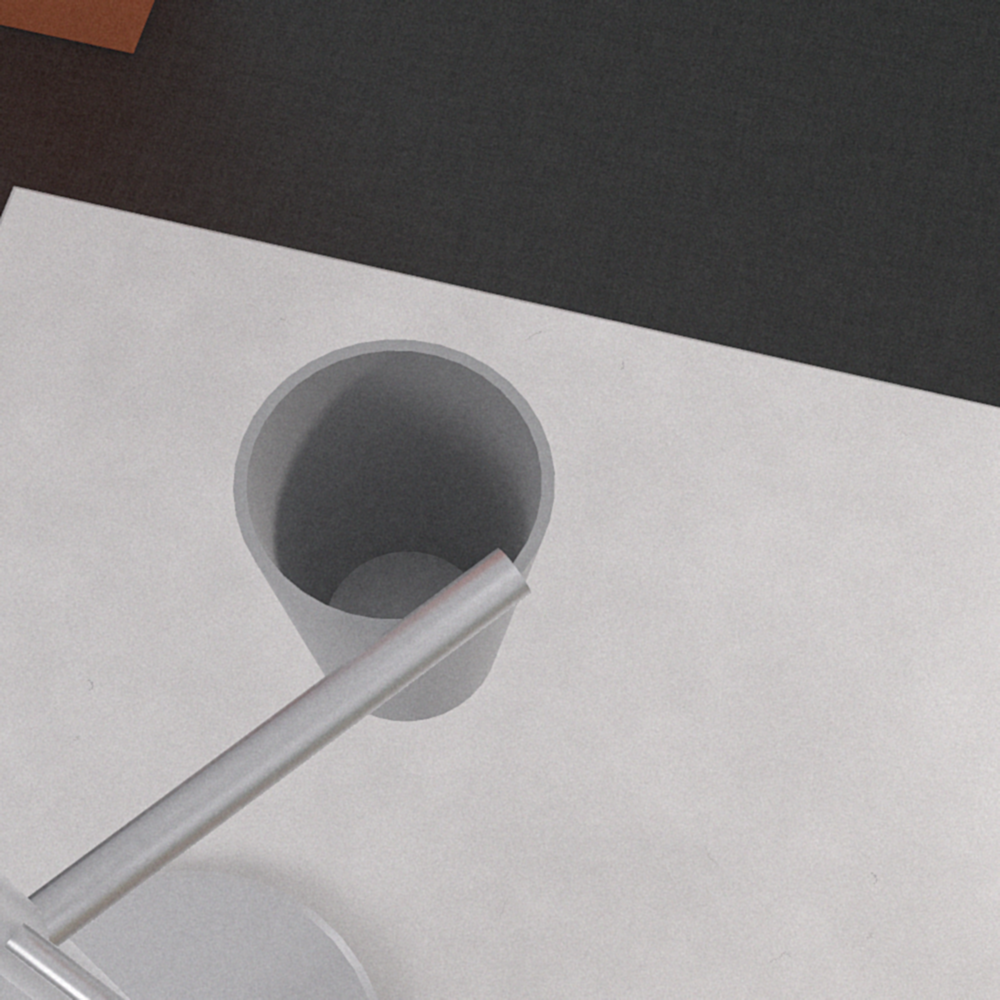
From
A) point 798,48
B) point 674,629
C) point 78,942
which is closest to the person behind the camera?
point 78,942

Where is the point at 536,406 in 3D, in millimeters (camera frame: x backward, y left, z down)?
(-729, -14, -36)

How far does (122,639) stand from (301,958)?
0.453 ft

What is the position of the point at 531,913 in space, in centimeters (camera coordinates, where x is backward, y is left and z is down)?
(-65.0, -1.1, 14.3)

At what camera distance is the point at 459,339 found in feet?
2.429

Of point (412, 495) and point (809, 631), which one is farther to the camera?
point (809, 631)

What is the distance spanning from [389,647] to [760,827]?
0.301 metres

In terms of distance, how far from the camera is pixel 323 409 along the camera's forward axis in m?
0.451

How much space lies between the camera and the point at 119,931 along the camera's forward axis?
631 mm

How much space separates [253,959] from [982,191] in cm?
109.8

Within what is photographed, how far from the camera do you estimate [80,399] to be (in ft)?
2.384

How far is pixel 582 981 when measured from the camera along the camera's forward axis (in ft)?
2.103

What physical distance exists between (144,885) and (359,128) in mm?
1007

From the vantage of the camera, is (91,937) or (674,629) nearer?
(91,937)

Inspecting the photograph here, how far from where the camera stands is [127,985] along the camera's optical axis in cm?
62.4

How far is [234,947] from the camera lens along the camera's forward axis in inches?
24.79

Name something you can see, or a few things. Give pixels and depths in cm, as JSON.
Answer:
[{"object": "cup", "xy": [391, 500], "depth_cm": 49.9}]

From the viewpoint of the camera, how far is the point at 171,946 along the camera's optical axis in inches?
24.78
